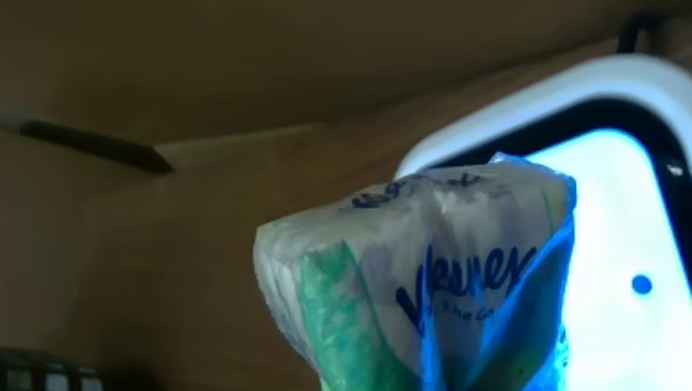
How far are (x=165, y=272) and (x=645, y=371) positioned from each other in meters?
0.47

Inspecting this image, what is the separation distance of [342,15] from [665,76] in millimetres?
163

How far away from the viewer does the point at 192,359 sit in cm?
43.9

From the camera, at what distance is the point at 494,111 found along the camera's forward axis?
130 mm

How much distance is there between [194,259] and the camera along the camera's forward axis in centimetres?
47.9

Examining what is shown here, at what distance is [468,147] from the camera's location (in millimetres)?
134

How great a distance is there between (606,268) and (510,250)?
3.8 cm

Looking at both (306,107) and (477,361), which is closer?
(477,361)

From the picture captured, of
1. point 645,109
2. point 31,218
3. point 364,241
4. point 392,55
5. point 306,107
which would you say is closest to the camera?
point 364,241

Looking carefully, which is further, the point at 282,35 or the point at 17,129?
the point at 17,129

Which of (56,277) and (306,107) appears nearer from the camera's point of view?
(306,107)

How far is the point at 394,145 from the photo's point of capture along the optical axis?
30.3 centimetres

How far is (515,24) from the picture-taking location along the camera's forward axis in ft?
0.72

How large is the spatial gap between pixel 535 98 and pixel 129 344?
516mm

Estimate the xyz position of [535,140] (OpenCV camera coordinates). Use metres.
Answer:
(0.040, -0.012, 0.120)

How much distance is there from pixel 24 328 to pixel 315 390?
66.2 cm

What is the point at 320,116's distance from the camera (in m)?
0.37

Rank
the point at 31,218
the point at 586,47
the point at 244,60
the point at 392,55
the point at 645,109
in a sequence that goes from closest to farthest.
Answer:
the point at 645,109 < the point at 586,47 < the point at 392,55 < the point at 244,60 < the point at 31,218

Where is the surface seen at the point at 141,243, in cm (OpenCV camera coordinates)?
(-19.3, 4.6, 59.0)

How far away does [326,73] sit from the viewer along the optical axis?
304mm

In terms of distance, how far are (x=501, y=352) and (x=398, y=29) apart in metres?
0.18

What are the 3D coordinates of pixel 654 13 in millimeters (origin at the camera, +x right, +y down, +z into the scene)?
(107, -63, 192)

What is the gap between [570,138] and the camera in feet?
0.37
